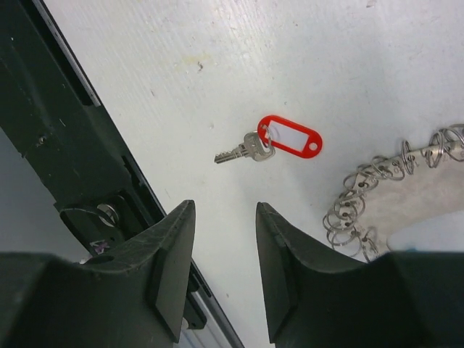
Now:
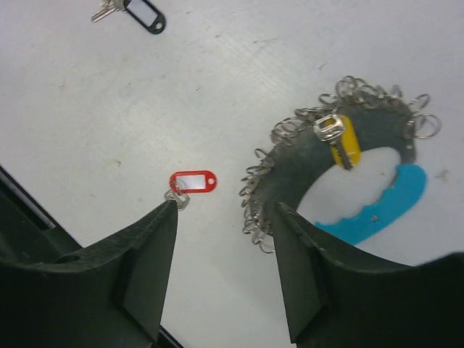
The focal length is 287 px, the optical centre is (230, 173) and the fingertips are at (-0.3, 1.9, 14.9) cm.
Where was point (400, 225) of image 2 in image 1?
out of view
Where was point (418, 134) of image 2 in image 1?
out of view
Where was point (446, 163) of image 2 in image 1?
out of view
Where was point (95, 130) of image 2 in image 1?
[183, 4]
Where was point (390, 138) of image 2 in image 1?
out of view
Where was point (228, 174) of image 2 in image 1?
[341, 148]
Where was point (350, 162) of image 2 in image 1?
out of view
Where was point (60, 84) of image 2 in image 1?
out of view
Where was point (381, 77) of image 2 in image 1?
out of view
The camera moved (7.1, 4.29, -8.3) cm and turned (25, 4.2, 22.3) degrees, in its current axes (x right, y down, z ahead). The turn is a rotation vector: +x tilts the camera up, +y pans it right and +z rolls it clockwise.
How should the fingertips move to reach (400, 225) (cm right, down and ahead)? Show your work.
In image 1: out of view, so can't triangulate
Depth ≈ 26.4 cm
Right of the camera ≈ 15.9 cm
Down from the camera ≈ 4.9 cm
From the fingertips = (right, down, depth) - fingertips = (15.9, 4.9, 26.4) - (-0.3, 1.9, 14.9) = (16.2, 3.0, 11.5) cm
Between the fingers? no
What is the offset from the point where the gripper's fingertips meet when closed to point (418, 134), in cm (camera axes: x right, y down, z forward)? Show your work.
In image 1: out of view, so can't triangulate
Depth ≈ 25.1 cm
Right of the camera ≈ 16.7 cm
Down from the camera ≈ -3.4 cm
From the fingertips = (right, down, depth) - fingertips = (16.7, -3.4, 25.1) - (-0.3, 1.9, 14.9) = (17.0, -5.3, 10.2) cm
Between the fingers? no
